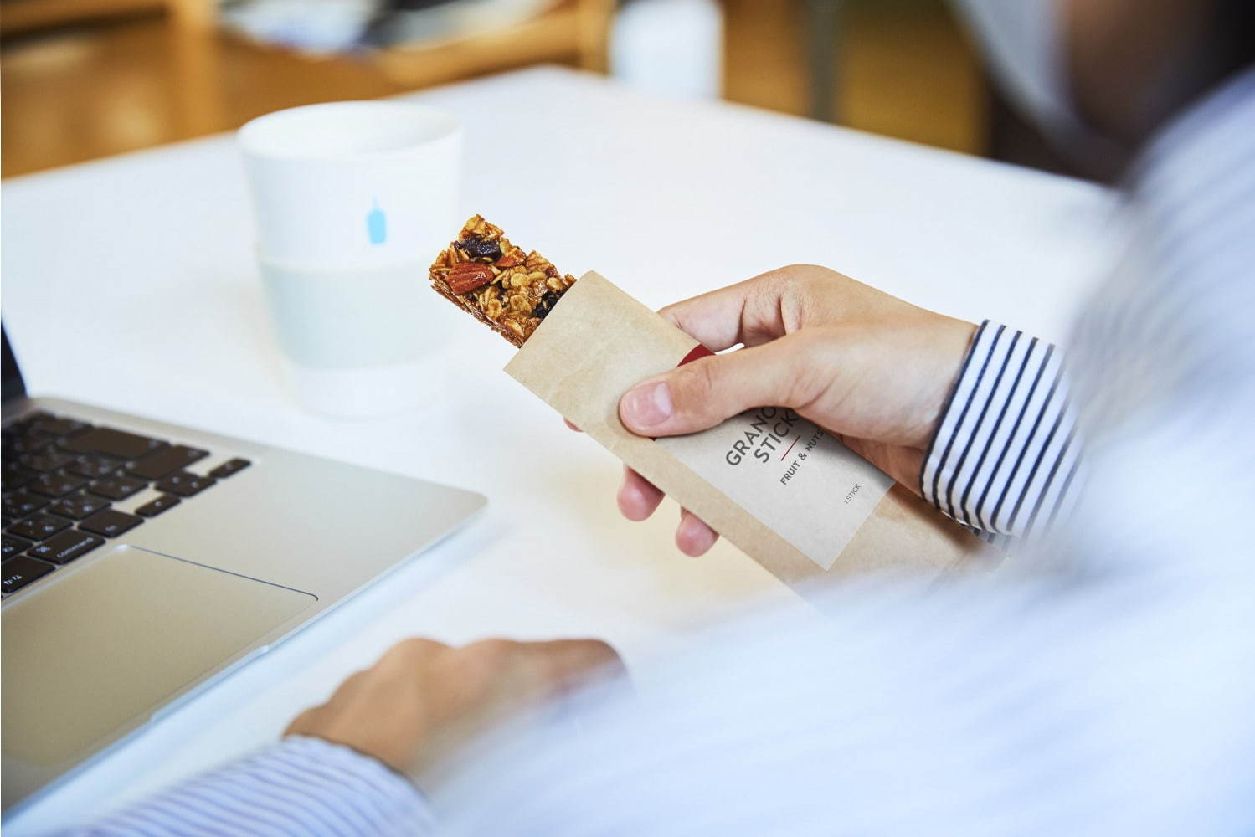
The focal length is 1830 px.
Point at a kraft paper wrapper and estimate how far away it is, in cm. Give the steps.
Pixel: (649, 348)
Edges: (536, 333), (935, 573)
Apparent span = √((935 − 536)² + (573 − 333)²) = 466 px
True span ≈ 14.5 cm
Distance from the camera = focal length × true span ÷ apparent span = 1830 × 14.5 ÷ 466 = 56.9 cm
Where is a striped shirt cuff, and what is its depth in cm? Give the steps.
Pixel: (1005, 438)
Edges: (993, 533), (1018, 333)
Apparent span = √((1018 − 993)² + (533 − 333)²) = 202 px
True span ≈ 6.5 cm
Distance from the camera = focal length × true span ÷ apparent span = 1830 × 6.5 ÷ 202 = 58.9 cm
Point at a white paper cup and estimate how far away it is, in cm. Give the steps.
Pixel: (355, 248)
Edges: (347, 102), (362, 416)
Apparent span = √((362 − 347)² + (416 − 102)²) = 314 px
True span ≈ 11.6 cm
Distance from the camera = focal length × true span ÷ apparent span = 1830 × 11.6 ÷ 314 = 67.6 cm
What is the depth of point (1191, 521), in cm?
43.6
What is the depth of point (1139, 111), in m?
0.426
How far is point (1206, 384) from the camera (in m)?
0.433
